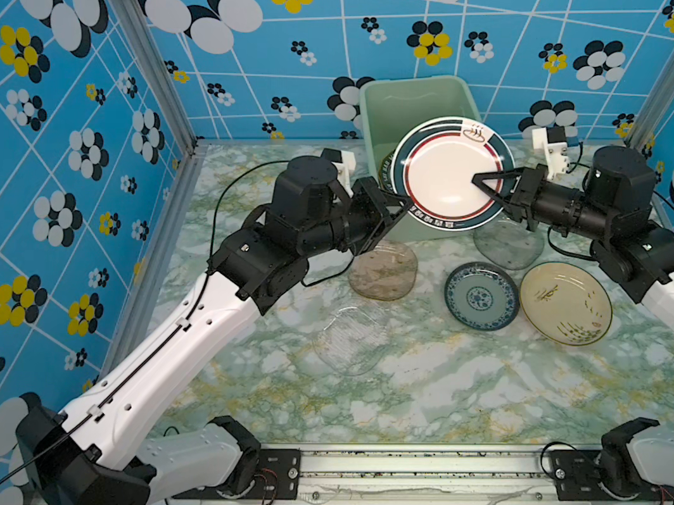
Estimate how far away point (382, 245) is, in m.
1.028
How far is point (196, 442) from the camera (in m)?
0.582
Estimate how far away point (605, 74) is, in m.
1.111
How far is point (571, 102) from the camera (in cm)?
116.7
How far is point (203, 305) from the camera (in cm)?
46.0
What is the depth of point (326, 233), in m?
0.560
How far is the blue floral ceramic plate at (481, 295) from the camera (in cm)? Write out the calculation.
Actual size ≈ 14.3 cm
Opposite edges: (455, 269), (507, 321)
Size in pixels = √((507 − 455)² + (321 − 269)²) = 74 px
Focal length ≈ 470 px
Depth = focal length × actual size / size in pixels = 470 × 14.3 / 74 = 90.8 cm
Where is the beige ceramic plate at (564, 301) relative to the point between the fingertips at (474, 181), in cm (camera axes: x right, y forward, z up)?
23.0, 24.7, -24.1
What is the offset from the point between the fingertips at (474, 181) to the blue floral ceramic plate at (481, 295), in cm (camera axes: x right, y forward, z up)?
6.6, 25.9, -23.3
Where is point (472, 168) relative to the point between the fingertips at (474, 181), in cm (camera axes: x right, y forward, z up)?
-0.1, 0.8, 1.9
